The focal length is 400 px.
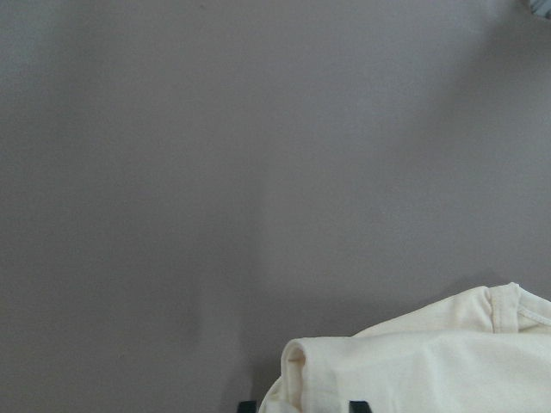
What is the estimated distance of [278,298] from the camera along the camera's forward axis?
22.3cm

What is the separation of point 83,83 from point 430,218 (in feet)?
0.75

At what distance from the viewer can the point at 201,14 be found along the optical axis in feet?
0.87

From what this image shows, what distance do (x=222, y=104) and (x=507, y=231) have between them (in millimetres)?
204

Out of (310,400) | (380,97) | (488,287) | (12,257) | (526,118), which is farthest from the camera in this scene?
(526,118)

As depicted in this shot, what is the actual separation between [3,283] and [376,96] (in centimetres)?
24.6

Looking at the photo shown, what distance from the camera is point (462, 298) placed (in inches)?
9.53

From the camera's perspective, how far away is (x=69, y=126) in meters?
0.23

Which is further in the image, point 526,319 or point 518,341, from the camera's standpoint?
point 526,319

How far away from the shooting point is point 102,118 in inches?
9.10

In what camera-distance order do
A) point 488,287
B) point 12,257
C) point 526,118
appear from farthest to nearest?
point 526,118
point 488,287
point 12,257

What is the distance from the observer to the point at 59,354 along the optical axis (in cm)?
19.4

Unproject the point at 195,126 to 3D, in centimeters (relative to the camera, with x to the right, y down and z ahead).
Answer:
(-4.9, -4.9, 24.2)

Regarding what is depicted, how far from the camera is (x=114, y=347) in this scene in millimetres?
199

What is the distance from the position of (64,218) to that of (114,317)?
0.194ft

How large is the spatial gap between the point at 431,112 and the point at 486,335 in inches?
5.92

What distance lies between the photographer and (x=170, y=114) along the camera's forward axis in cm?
24.1

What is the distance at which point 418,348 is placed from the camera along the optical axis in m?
0.20

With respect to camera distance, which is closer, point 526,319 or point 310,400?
point 310,400

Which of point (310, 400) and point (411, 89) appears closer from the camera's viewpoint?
point (310, 400)

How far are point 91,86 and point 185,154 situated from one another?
68 mm

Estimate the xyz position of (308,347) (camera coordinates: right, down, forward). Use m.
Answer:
(0.015, 0.065, 0.187)

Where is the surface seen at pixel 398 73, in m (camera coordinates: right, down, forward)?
(0.087, -0.096, 0.284)
